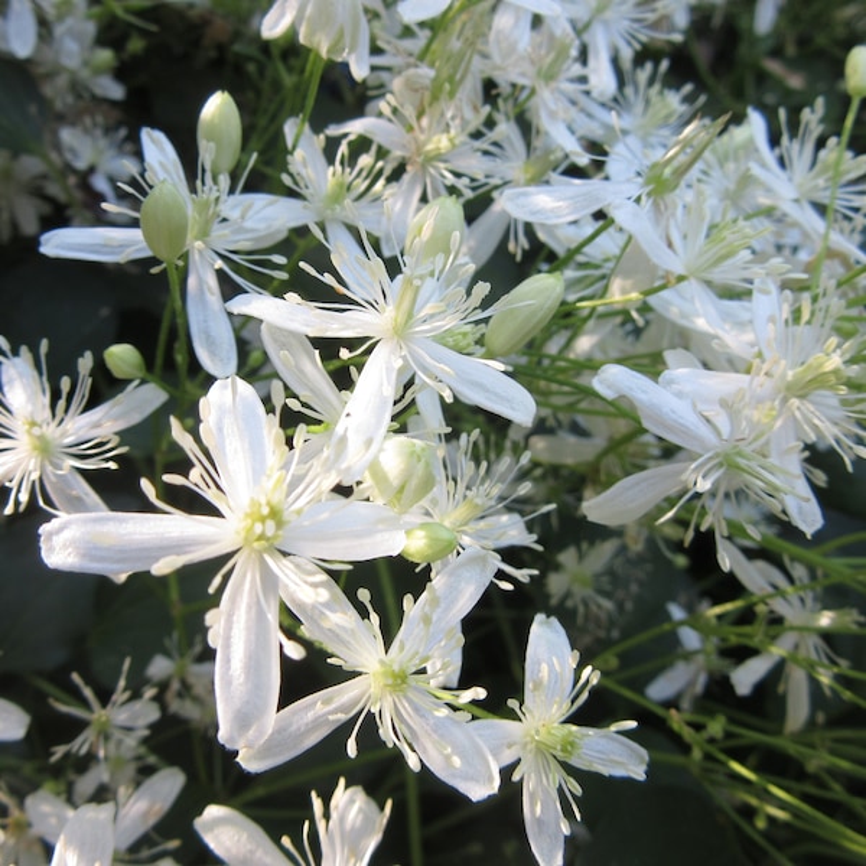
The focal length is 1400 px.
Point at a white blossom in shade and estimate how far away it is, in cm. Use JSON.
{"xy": [244, 533], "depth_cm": 10.4}
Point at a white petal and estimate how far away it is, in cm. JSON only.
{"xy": [247, 654], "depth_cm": 10.0}
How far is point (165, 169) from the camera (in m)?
0.126
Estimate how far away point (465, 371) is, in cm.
11.2
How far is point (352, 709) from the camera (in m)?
0.111
